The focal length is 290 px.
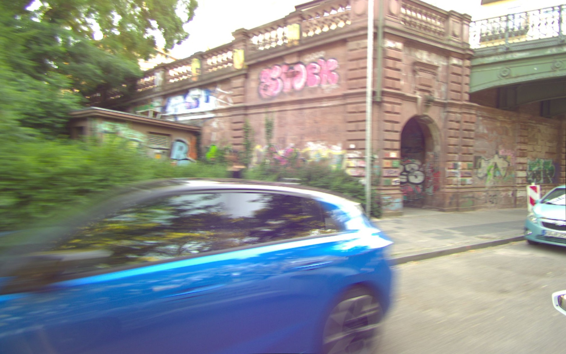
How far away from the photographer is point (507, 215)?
10932mm

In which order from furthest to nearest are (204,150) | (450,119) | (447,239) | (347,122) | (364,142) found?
1. (204,150)
2. (450,119)
3. (347,122)
4. (364,142)
5. (447,239)

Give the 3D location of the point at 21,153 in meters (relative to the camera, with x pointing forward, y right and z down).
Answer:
(5.77, -5.24, -0.50)

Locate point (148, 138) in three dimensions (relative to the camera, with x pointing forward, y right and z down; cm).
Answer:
(1208, -569, -163)

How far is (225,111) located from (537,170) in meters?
16.2

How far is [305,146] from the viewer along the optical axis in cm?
1136

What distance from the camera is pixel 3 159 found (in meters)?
5.40

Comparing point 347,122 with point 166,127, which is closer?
point 347,122

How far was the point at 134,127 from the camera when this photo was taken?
11.3 metres

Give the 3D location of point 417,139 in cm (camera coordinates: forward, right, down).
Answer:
(1278, 584, -166)

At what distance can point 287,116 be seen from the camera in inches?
460

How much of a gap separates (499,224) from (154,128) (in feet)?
42.7

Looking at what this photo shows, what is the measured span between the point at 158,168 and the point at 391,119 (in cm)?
805

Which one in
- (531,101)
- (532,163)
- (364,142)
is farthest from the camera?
(531,101)

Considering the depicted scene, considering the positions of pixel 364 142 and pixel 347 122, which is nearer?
pixel 364 142

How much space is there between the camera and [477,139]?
1270 centimetres

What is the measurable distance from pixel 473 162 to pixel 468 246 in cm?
736

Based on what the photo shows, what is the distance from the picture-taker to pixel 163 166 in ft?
30.6

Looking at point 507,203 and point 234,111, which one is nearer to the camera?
point 234,111

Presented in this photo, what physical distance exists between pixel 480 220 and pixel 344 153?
498 cm

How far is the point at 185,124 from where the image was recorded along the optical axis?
13208 millimetres

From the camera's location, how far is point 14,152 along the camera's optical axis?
5.64 metres

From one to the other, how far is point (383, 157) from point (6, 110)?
10.6 meters
